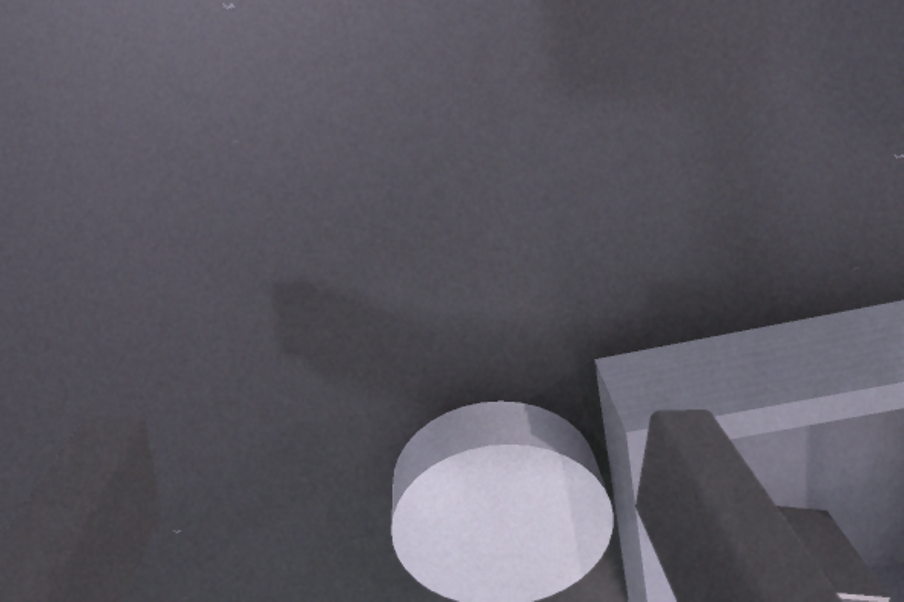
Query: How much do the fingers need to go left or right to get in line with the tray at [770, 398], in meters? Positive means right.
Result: +0.082
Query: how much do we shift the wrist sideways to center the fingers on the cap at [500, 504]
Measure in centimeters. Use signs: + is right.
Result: +2.5
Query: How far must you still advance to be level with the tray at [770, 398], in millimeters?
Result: 34
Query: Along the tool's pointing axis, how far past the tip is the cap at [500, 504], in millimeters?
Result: 45
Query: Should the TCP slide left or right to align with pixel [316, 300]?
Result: left
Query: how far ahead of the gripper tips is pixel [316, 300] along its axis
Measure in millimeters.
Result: 61
